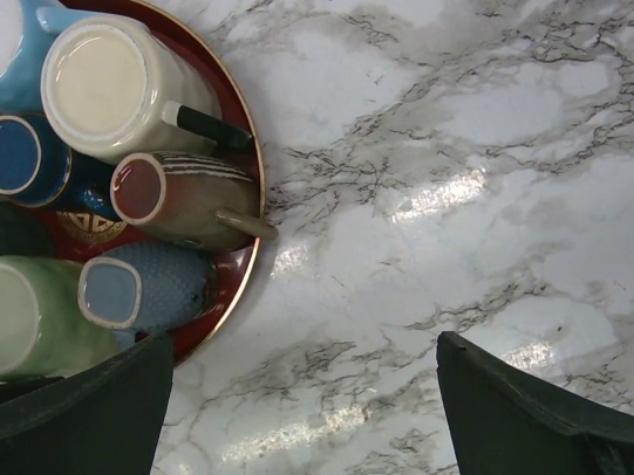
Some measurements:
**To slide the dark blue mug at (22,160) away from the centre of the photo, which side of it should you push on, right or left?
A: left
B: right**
B: right

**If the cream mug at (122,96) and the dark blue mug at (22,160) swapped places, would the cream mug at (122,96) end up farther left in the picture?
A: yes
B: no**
A: yes

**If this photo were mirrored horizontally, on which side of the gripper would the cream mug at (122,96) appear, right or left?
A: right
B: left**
A: right

